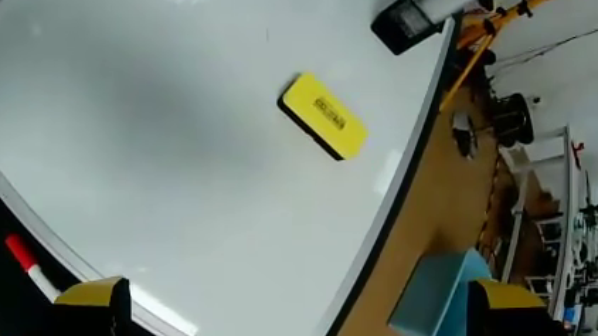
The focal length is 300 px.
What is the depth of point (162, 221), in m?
0.255
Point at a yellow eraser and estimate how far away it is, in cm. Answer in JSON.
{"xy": [309, 102], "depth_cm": 33.7}
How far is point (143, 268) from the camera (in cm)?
23.6
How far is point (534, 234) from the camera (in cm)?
248.2
